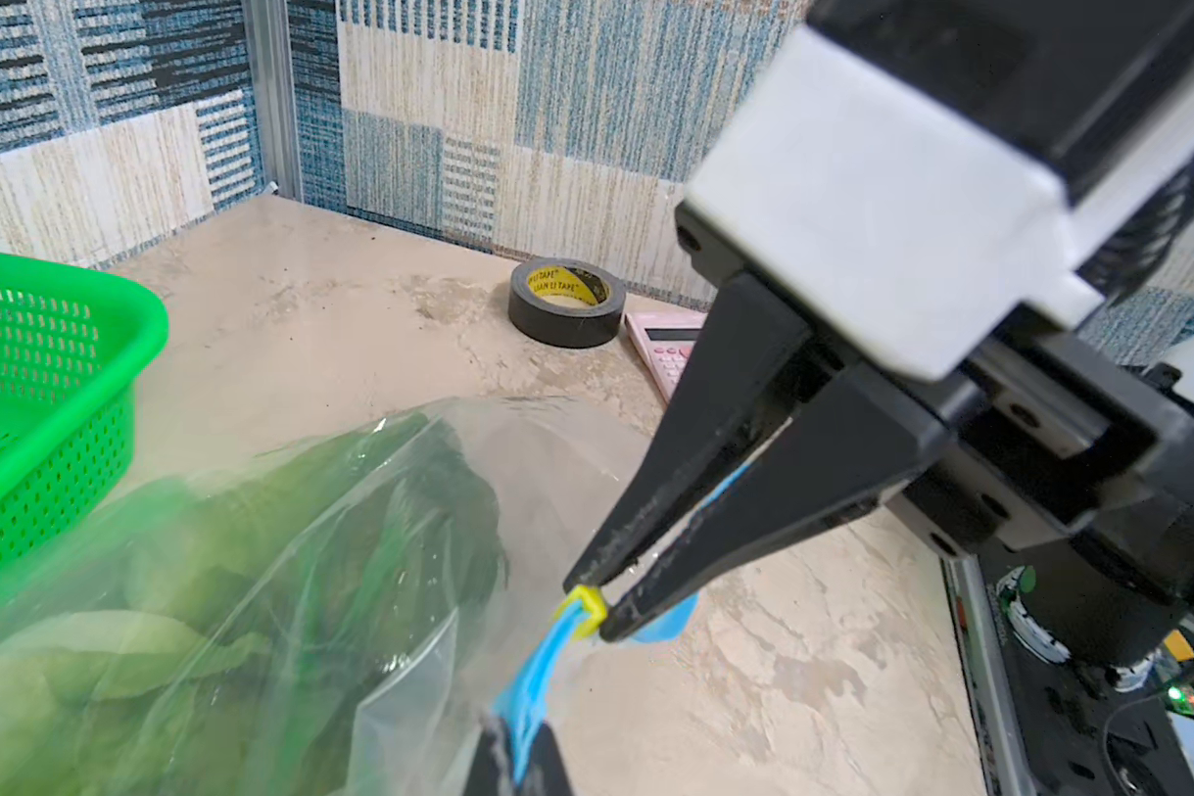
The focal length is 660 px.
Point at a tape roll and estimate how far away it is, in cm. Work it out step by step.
Location: (560, 311)
Opposite edges: (509, 298), (623, 308)
Span in the image = √((623 − 509)² + (308 − 298)²) = 114 px
Actual span ≈ 10.1 cm
Depth = focal length × actual span ÷ span in the image = 660 × 10.1 ÷ 114 = 58.5 cm
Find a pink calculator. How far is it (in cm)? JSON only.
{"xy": [664, 336], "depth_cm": 59.4}
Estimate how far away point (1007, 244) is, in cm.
7.0
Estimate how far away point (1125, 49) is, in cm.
6.1
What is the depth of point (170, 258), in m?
0.632
